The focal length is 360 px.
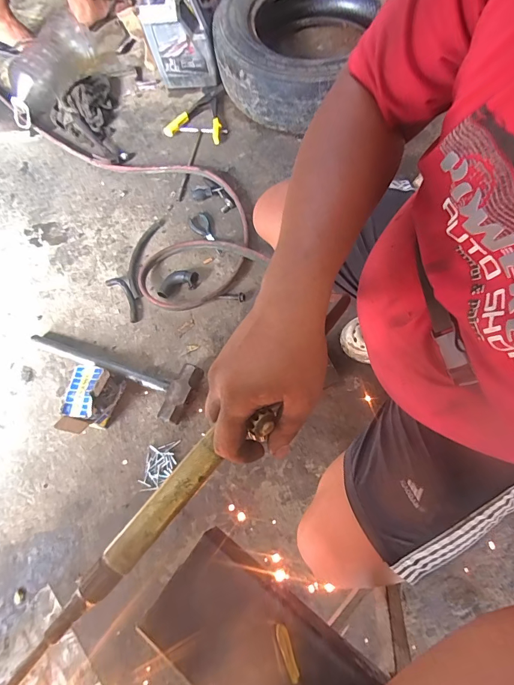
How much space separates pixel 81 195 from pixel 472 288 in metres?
1.218

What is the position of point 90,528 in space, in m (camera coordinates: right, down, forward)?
(-0.373, 0.421, 0.852)

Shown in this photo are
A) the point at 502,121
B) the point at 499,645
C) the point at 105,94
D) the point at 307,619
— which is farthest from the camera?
the point at 105,94

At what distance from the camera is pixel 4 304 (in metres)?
1.078

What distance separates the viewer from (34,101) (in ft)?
3.948

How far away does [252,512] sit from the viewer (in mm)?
815

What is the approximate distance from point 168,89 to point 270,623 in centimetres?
152.4

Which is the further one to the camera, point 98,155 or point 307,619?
point 98,155

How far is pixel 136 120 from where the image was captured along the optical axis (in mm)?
1244

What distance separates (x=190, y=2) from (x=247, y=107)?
32.0 centimetres

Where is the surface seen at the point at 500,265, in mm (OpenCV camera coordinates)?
(174, -55, 249)

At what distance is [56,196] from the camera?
1.181 meters

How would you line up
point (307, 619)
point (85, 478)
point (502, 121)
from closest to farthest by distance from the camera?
point (502, 121) < point (307, 619) < point (85, 478)

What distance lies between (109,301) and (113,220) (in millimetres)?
272

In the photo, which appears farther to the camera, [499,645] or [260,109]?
[260,109]

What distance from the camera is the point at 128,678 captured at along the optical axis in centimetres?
73.6

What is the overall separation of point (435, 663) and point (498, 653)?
0.047m

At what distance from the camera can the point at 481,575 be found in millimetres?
710

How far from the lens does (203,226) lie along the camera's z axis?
1083mm

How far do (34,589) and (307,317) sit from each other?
939 mm

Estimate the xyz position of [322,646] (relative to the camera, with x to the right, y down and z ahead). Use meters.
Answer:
(0.058, 0.260, 0.310)

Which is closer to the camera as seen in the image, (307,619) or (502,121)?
(502,121)

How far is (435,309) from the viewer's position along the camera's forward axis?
1.104ft
